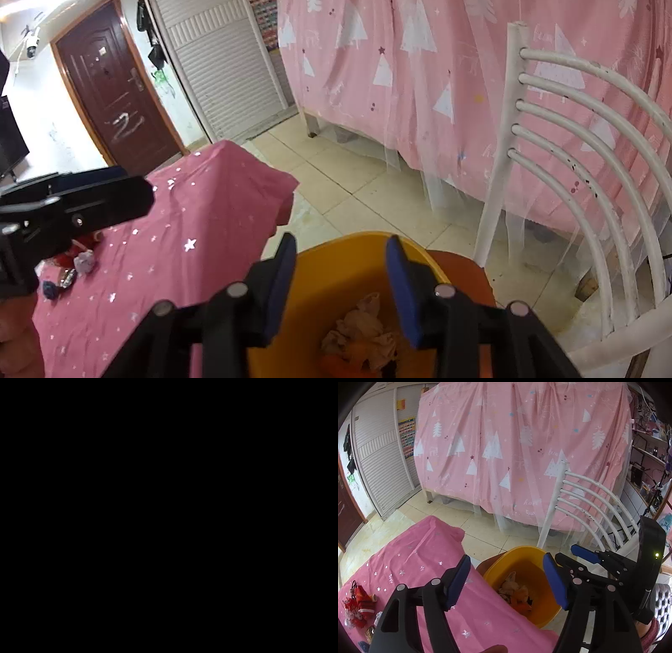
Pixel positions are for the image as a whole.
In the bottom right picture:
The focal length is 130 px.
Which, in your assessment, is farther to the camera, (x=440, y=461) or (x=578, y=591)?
(x=440, y=461)

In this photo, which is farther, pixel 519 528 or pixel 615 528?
pixel 519 528

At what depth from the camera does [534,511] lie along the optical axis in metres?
0.935

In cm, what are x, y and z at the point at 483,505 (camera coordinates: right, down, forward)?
(-19.3, -15.8, 109.4)

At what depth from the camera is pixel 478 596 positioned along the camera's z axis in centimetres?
17.3

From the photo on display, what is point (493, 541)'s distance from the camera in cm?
116.0

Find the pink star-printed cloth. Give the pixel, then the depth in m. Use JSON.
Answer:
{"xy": [422, 549], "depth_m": 0.226}

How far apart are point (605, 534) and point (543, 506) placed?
0.623 meters

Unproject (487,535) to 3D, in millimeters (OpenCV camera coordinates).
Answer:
(-176, 114, 1205)

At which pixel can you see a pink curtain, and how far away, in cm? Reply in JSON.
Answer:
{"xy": [515, 444], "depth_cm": 75.7}

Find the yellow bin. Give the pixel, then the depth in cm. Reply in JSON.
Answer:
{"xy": [515, 555], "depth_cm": 38.3}

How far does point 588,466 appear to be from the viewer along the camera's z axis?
64.5cm

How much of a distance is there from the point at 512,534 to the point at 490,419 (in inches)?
40.40

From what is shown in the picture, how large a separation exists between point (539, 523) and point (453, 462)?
3.037 feet

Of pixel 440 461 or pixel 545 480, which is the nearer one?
pixel 545 480

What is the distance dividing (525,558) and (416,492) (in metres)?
2.226

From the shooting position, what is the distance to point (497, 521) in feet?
3.657

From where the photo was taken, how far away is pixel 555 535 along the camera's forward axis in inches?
45.49

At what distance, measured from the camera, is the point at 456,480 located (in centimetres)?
110.3

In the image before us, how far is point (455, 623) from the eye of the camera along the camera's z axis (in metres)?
0.138
